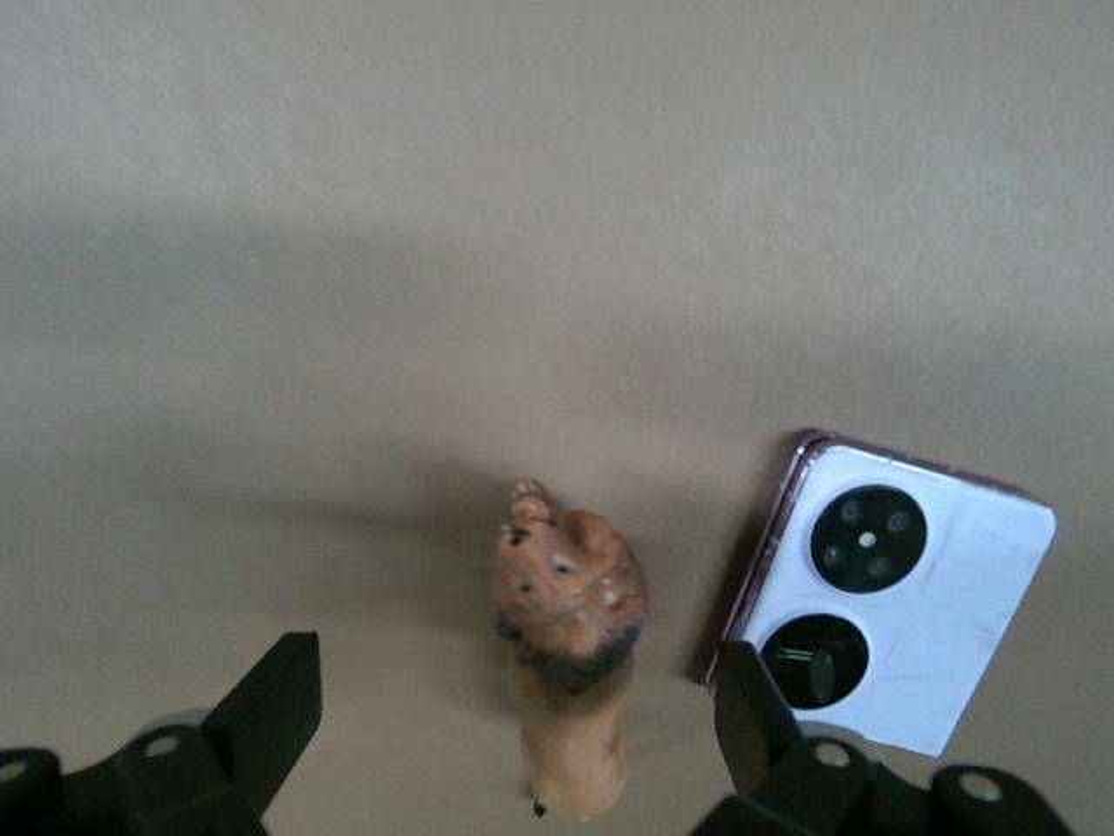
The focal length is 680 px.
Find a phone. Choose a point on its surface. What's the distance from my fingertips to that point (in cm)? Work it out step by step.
Where the fingertips would meet: pixel (520, 680), depth ≈ 16.4 cm
Phone: pixel (892, 570), depth ≈ 17.8 cm
Forward = object depth − fingertip depth = 17.8 − 16.4 = 1.4 cm
Right of the fingertips ≈ 9.8 cm
Down from the fingertips ≈ -2.4 cm
Straight-line distance = √(forward² + right² + down²) = √(1.4² + 9.8² + (-2.4)²) = 10.2 cm
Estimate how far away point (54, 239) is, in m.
0.176
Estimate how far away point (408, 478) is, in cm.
19.1
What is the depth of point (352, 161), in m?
0.170
